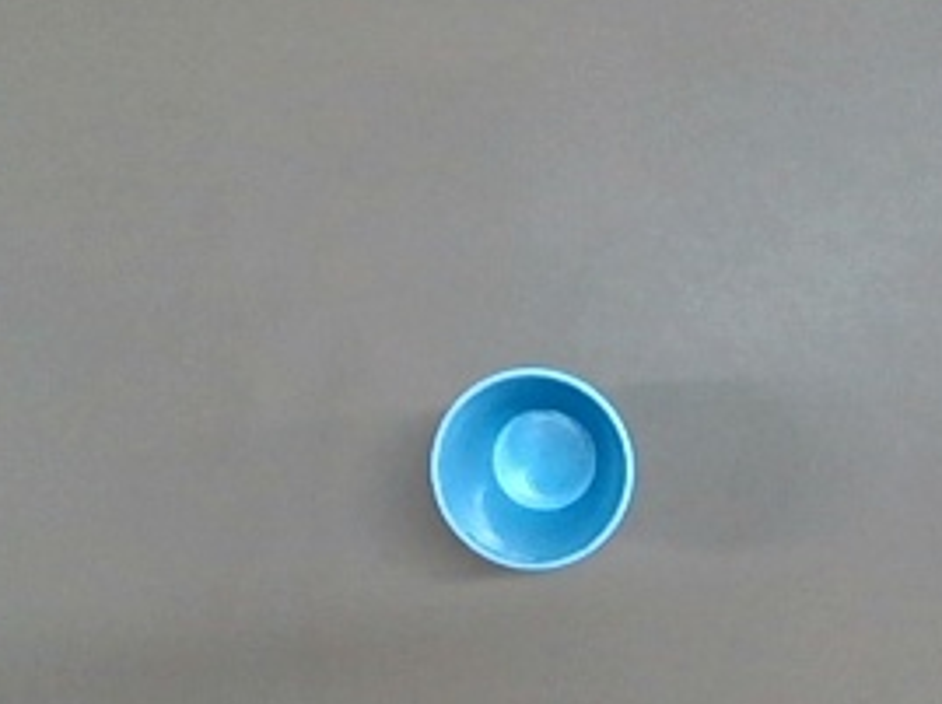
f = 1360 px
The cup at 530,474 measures 0.087 m across.
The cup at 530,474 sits 0.627 m from the camera.
